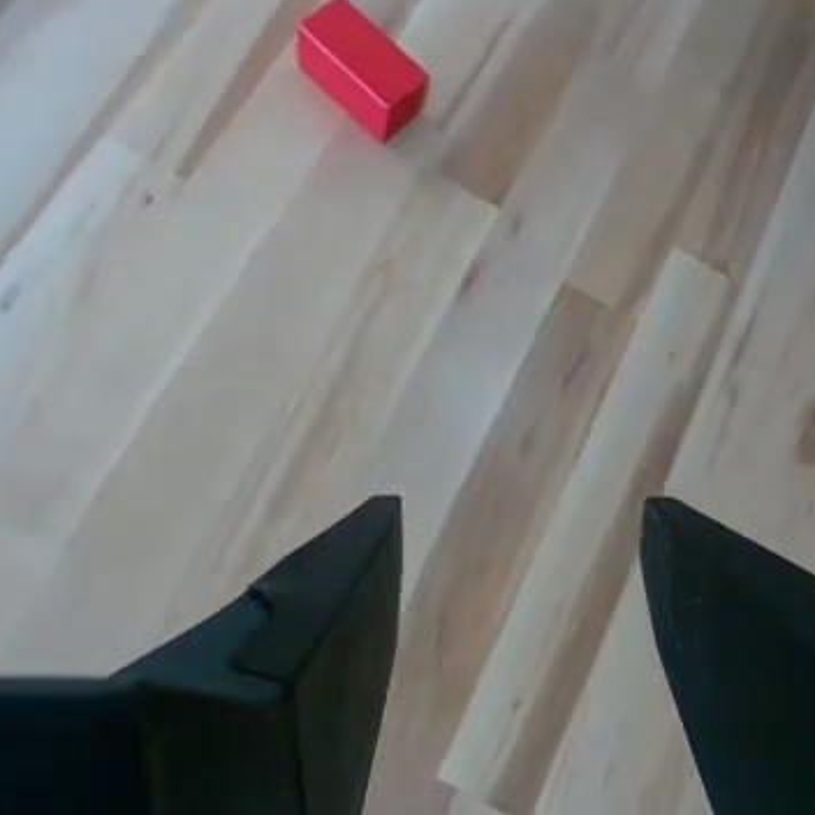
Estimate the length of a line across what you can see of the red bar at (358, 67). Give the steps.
True size ≈ 3.9 cm
Endpoints: (330, 96), (387, 39)
Apparent size = sqrt((387 - 330)^2 + (96 - 39)^2) = 81 px
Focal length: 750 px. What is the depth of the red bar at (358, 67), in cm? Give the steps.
Distance = focal length * true size / apparent size = 750 * 3.9 / 81 = 36.1 cm
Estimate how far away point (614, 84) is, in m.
0.41
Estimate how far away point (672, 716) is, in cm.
33.6
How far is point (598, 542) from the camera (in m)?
0.35
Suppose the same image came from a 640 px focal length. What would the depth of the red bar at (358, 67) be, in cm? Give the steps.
Distance = focal length * true size / apparent size = 640 * 3.9 / 81 = 30.8 cm
